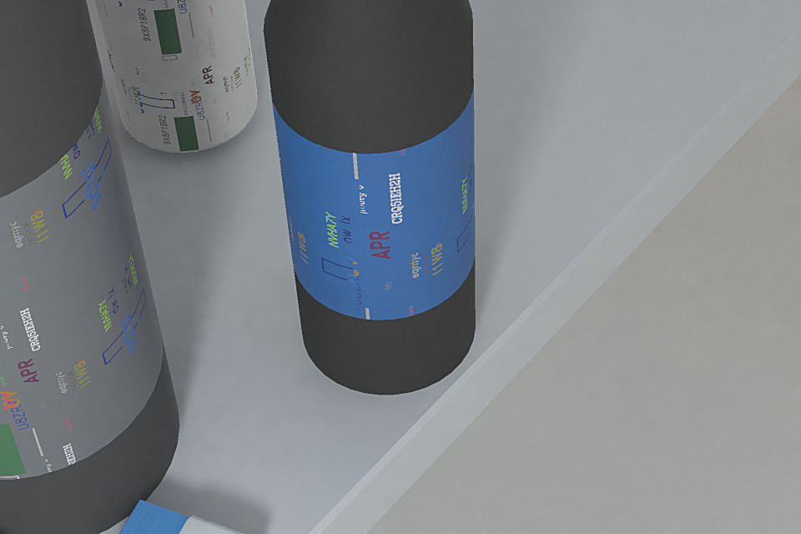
Estimate how far the surface at (259,86) lies from the surface at (370,303) in the physical scene.
(1) 166mm
(2) 80mm
(3) 38mm
=> (1)
For this image, determine the depth of the surface at (520,168).
(1) 1206mm
(2) 652mm
=> (2)
Does the surface at (259,86) appear closer to the camera than the surface at (212,457) in this picture?
(1) No
(2) Yes
=> (1)
depth from camera for the surface at (153,105)
(1) 642mm
(2) 935mm
=> (1)
Give me the range from the camera to the surface at (370,303).
(1) 550mm
(2) 1008mm
=> (1)
